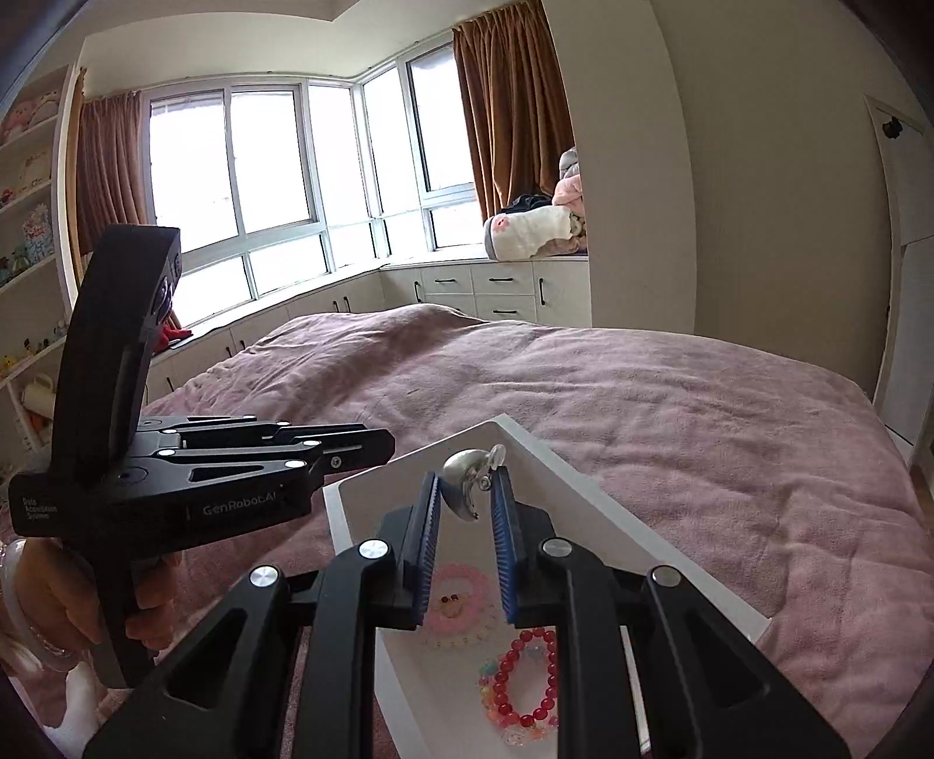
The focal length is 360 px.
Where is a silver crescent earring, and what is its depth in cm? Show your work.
Pixel: (465, 470)
Opposite edges: (452, 510), (480, 449)
Apparent size = √((480 − 452)² + (510 − 449)²) = 67 px
Real size ≈ 2.3 cm
Depth = focal length × real size ÷ apparent size = 360 × 2.3 ÷ 67 = 12.4 cm
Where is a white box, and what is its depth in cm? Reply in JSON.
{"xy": [426, 691], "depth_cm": 19.4}
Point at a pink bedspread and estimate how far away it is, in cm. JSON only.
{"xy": [760, 462], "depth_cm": 30.3}
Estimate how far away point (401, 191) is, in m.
2.553
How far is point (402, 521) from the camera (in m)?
0.096
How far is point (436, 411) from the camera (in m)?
0.538
